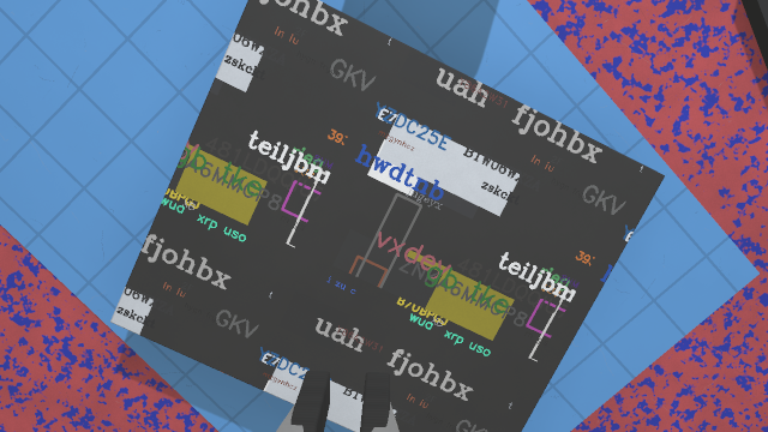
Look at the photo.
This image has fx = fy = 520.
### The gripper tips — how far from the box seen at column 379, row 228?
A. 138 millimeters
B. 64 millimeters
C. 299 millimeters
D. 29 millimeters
A

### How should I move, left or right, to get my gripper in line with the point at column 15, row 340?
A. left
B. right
A

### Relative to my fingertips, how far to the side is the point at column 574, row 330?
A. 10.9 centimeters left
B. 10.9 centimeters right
B

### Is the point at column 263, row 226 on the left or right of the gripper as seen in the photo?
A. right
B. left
B

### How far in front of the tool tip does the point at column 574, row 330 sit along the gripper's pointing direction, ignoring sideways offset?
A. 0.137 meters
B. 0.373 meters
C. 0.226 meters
A

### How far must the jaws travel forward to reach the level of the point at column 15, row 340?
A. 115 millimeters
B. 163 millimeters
B

